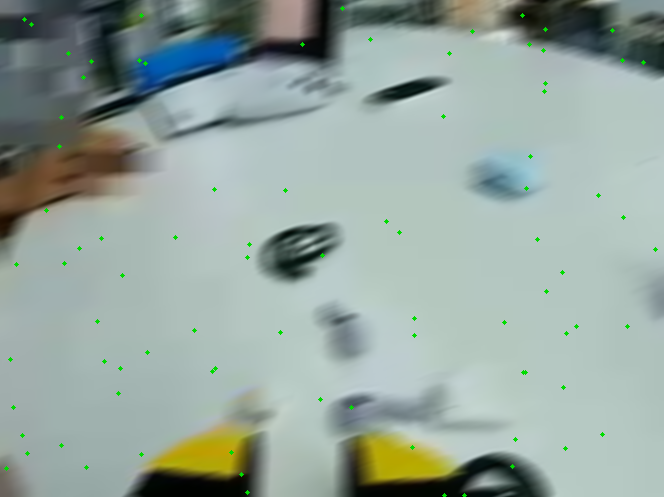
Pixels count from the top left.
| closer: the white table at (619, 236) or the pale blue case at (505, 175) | the white table |
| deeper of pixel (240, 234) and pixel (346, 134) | pixel (346, 134) |
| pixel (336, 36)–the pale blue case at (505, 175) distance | 36 centimetres |
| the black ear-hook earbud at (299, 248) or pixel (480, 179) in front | the black ear-hook earbud at (299, 248) |
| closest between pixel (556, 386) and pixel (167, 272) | pixel (556, 386) |
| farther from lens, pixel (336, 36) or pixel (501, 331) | pixel (336, 36) |
